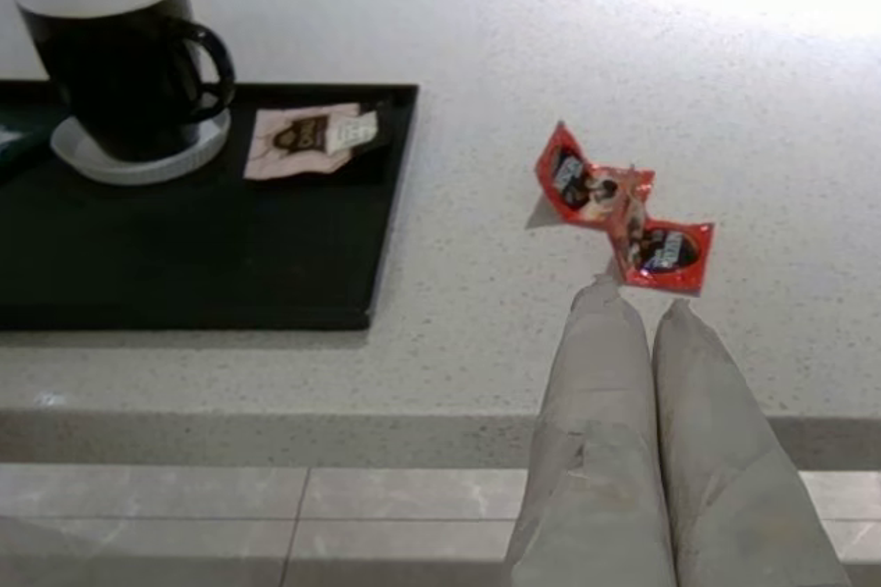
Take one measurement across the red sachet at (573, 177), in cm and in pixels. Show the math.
Actual span: about 5.2 cm
Endpoints: (538, 158), (618, 201)
Span in pixels = sqrt((618 - 538)^2 + (201 - 158)^2) = 91 px
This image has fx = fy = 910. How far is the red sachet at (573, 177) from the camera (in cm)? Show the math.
Depth = focal length * actual span / span in pixels = 910 * 5.2 / 91 = 52.0 cm
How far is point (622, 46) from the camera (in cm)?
65.9
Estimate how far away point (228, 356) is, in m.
0.42
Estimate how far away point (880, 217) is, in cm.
52.2
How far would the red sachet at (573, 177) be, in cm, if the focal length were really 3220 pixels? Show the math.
Depth = focal length * actual span / span in pixels = 3220 * 5.2 / 91 = 184.0 cm
